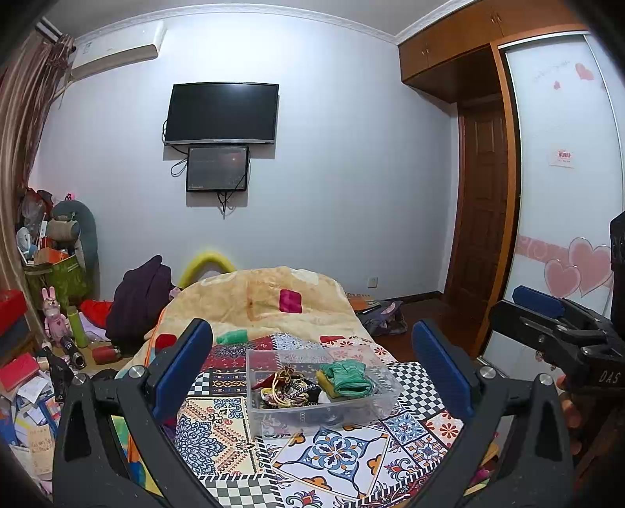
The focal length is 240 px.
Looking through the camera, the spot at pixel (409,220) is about 1959mm away.
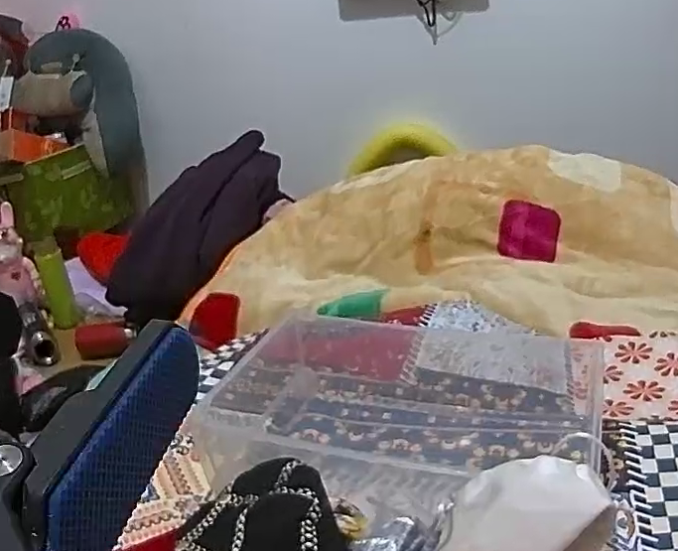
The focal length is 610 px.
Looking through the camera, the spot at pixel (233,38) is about 1728mm away.
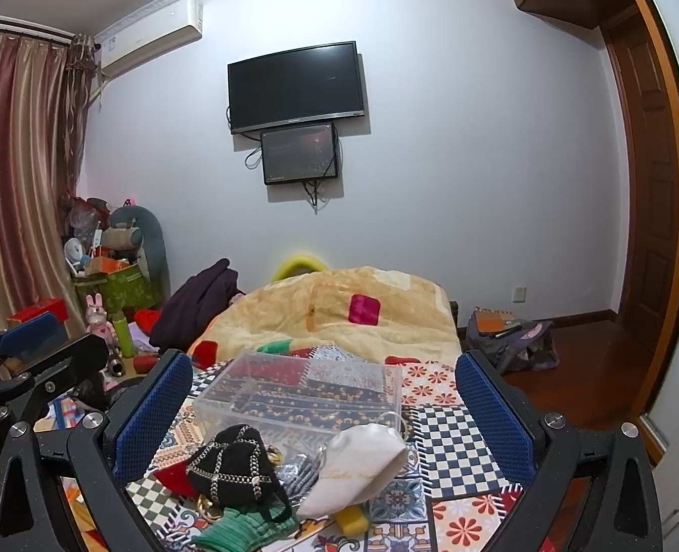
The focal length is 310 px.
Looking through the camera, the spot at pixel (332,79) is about 1366mm away.
